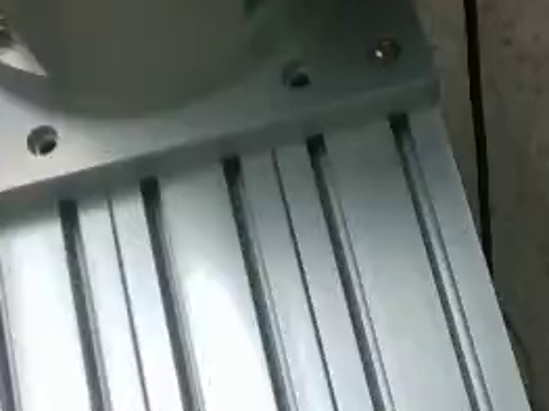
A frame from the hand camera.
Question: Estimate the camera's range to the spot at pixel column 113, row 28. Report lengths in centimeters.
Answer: 38.5cm.

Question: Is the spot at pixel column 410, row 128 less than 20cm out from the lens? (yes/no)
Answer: No.

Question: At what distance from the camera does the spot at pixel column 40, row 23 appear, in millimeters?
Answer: 385mm.

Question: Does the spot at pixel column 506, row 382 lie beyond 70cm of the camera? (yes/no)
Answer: No.

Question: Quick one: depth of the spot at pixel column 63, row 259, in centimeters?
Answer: 42.9cm.

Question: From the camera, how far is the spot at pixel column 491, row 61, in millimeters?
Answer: 1248mm.

